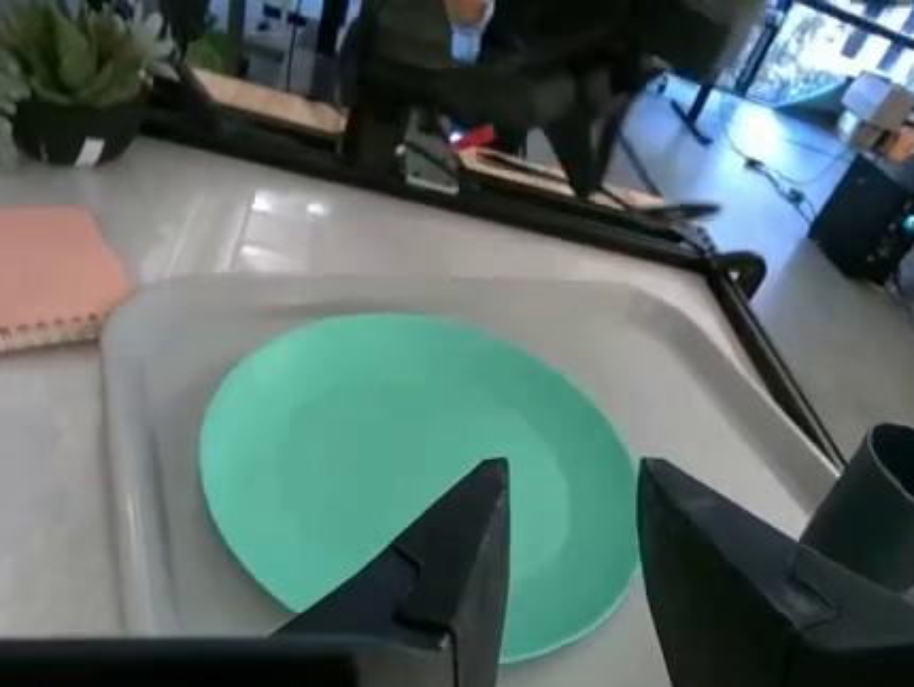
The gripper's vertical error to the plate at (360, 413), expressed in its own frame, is 0.11 m down.
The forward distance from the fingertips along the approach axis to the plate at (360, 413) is 0.28 m.
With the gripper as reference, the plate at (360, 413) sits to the left.
